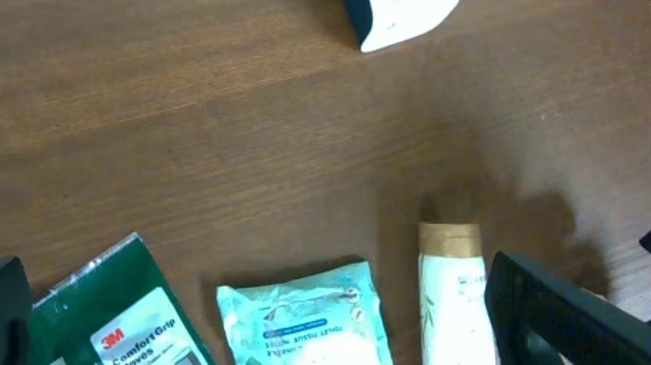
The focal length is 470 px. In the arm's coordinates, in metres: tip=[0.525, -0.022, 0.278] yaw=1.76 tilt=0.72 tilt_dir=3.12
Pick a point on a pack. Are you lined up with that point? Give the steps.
Pack: pixel (303, 324)
Spot straight below the gripper: (193, 242)
Error right in the picture: about 0.082 m
Error up in the picture: about -0.057 m
Picture right, in the arm's axes = (cos(yaw), sin(yaw)) = (cos(1.76), sin(1.76)) = (-0.188, 0.982)
Picture up, in the arm's axes = (-sin(yaw), cos(yaw)) = (-0.982, -0.188)
Move = error right * picture right + error up * picture up = 0.082 * (-0.188, 0.982) + (-0.057) * (-0.982, -0.188) = (0.041, 0.091) m
Goal = tip + move = (0.525, -0.022) + (0.041, 0.091) = (0.566, 0.069) m
Distance to move = sqrt(0.041^2 + 0.091^2) = 0.100 m
Lined up (within 0.02 m)? 0.100 >= 0.02, so no
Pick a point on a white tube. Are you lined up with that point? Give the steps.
White tube: pixel (457, 338)
Spot straight below the gripper: (193, 242)
Error right in the picture: about 0.203 m
Error up in the picture: about -0.071 m
Picture right, in the arm's axes = (cos(yaw), sin(yaw)) = (cos(1.76), sin(1.76)) = (-0.188, 0.982)
Picture up, in the arm's axes = (-sin(yaw), cos(yaw)) = (-0.982, -0.188)
Move = error right * picture right + error up * picture up = 0.203 * (-0.188, 0.982) + (-0.071) * (-0.982, -0.188) = (0.032, 0.213) m
Goal = tip + move = (0.525, -0.022) + (0.032, 0.213) = (0.557, 0.191) m
Distance to move = sqrt(0.032^2 + 0.213^2) = 0.215 m
Lined up (within 0.02 m)? 0.215 >= 0.02, so no
